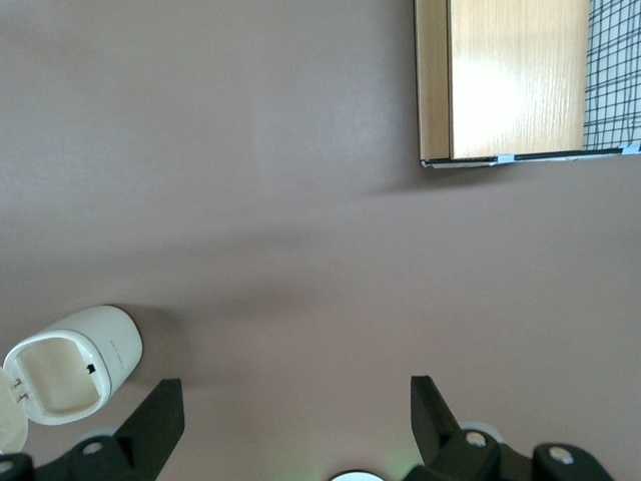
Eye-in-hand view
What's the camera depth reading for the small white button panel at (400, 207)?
There isn't a small white button panel in this view.
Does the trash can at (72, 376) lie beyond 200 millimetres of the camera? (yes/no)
Yes.
